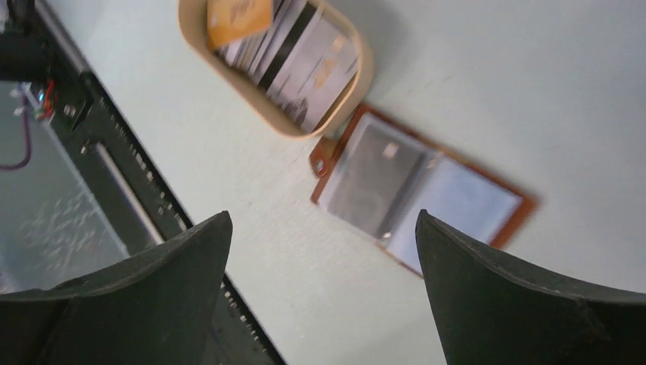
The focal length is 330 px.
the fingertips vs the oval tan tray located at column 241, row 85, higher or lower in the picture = lower
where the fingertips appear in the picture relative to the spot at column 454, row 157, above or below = below
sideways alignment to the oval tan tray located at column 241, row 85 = 7.5 cm to the left
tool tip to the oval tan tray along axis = 17.6 cm
